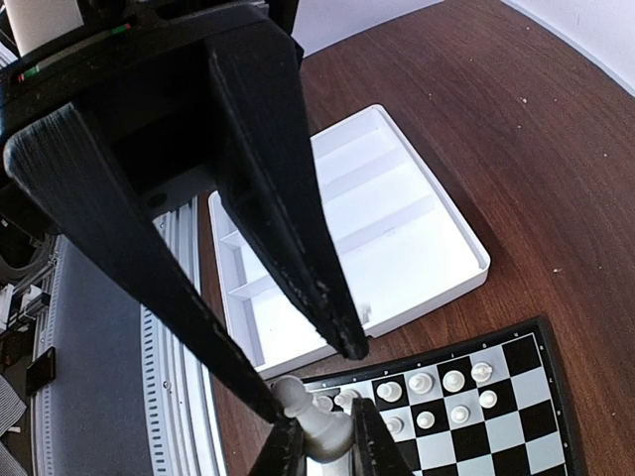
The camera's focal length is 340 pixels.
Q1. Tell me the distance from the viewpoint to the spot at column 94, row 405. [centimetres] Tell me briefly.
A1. Relative to the camera, the spot at column 94, row 405 sits at a depth of 42.2cm.

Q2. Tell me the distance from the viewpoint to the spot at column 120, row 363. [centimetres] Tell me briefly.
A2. Relative to the camera, the spot at column 120, row 363 sits at a depth of 44.1cm.

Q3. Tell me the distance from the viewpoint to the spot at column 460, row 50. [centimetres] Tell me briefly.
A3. Relative to the camera, the spot at column 460, row 50 sits at a depth of 48.2cm.

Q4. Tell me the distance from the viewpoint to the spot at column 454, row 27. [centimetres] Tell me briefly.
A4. Relative to the camera, the spot at column 454, row 27 sits at a depth of 51.7cm.

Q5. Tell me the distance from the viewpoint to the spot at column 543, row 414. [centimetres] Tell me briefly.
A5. Relative to the camera, the spot at column 543, row 414 sits at a depth of 22.0cm.

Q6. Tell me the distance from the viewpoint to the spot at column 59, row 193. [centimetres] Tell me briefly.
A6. Relative to the camera, the spot at column 59, row 193 sits at a depth of 4.8cm.

